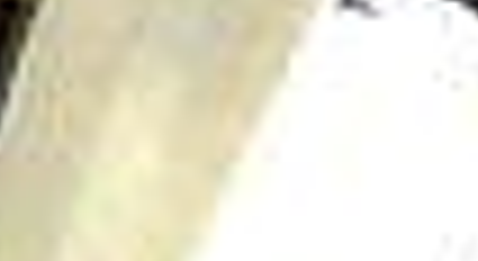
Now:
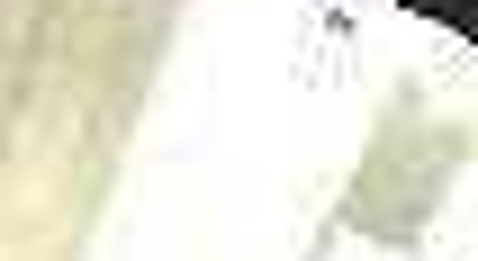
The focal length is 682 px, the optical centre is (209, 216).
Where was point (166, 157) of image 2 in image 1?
[304, 122]
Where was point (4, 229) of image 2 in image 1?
[92, 210]
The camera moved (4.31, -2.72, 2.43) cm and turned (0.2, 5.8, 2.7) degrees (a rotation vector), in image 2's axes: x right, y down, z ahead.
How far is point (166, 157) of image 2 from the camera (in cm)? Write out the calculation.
In image 1: (304, 122)
Lens distortion: small
Corrected for the turn = (304, 122) rotated by (-0.2, -5.8, -2.7) degrees = (230, 123)
Parallax in x = 230 - 166 = 64 px
Pixels from centre = 230 - 209 = 21 px
Depth = (focal length · move right - pixels from centre · move ahead) / parallax = (682 · 4.31 - 21 · 2.43) / 64 = (2939.42 - 51.03) / 64 = 2888.39 / 64 = 45.1 cm
